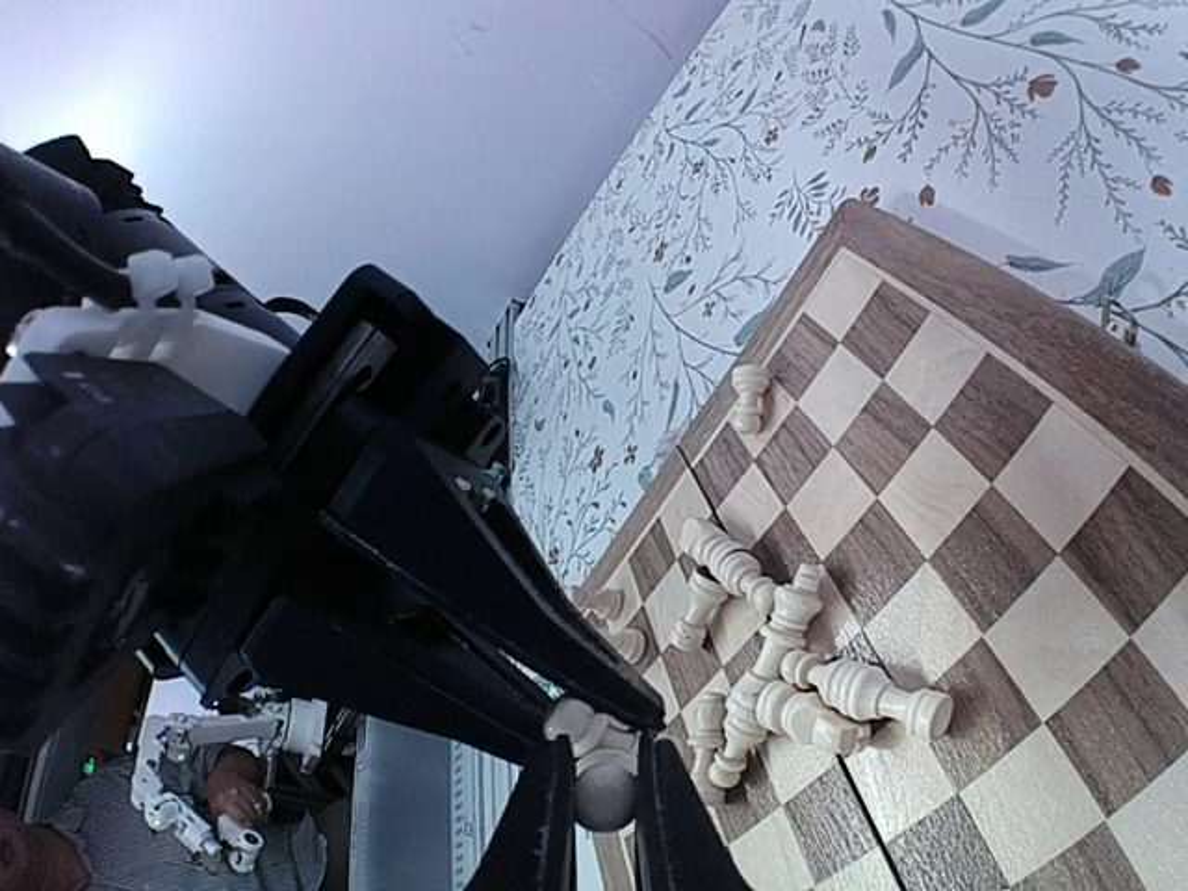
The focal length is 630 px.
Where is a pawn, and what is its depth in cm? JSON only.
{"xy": [748, 379], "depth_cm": 25.4}
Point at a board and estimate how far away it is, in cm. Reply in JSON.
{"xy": [992, 509], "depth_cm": 15.3}
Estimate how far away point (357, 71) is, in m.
0.57
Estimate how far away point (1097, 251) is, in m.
0.16
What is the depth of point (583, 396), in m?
0.50
